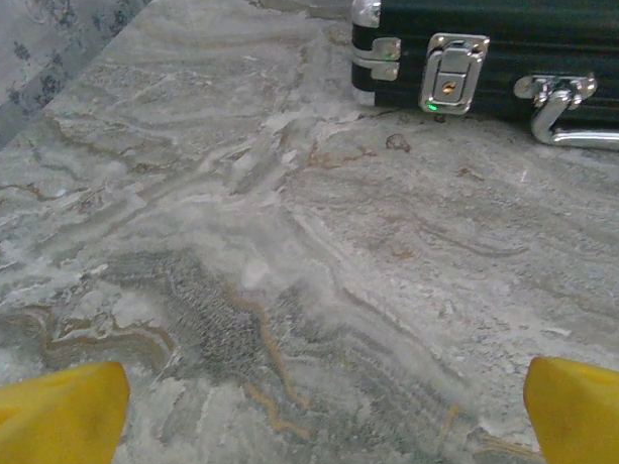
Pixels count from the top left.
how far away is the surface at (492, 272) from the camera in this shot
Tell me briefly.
Around 16.8 cm.
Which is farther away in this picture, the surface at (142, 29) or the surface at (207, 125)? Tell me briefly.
That would be the surface at (142, 29).
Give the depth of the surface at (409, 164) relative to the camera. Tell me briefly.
About 21.1 cm from the camera.
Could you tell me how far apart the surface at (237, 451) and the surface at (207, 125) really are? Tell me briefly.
About 18.3 cm, straight-line.
